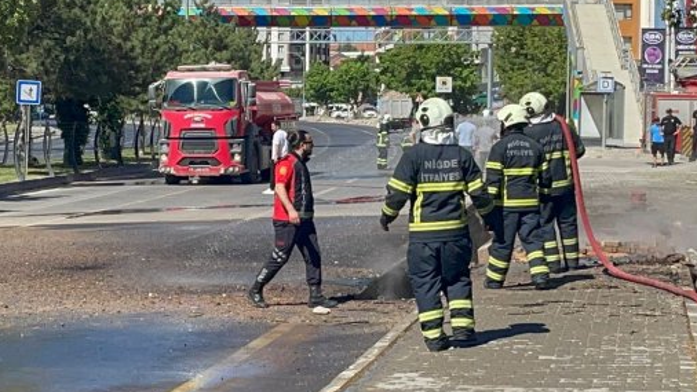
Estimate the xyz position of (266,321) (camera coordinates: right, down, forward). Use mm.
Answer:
(-704, 1077, 13688)

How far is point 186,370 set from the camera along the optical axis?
11038 millimetres

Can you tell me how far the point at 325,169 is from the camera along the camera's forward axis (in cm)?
4727

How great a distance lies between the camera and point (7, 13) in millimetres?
39121

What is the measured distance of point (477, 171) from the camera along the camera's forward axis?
37.6 feet

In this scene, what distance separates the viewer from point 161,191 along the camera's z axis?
36424 mm

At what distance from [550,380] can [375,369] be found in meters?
1.17

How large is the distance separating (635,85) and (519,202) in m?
52.2

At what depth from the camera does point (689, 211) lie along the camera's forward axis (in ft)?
93.6

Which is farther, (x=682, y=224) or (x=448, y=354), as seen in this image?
(x=682, y=224)

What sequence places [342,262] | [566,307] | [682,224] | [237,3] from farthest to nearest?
[237,3] > [682,224] > [342,262] > [566,307]

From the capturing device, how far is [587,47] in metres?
68.8

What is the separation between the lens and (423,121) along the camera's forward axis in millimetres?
11440

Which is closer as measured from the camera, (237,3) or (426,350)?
(426,350)

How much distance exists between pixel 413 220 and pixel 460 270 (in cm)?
47

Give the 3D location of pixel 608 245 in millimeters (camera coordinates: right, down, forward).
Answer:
(3169, 607, 19763)

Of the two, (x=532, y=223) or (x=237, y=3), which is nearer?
(x=532, y=223)

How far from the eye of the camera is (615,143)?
214ft

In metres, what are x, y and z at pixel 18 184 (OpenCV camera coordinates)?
(-8.02, -0.27, 38.37)

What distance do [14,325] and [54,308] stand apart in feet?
3.61

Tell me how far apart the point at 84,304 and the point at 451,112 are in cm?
494

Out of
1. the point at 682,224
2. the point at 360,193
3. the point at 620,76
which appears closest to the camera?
the point at 682,224

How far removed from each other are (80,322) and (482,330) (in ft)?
11.7
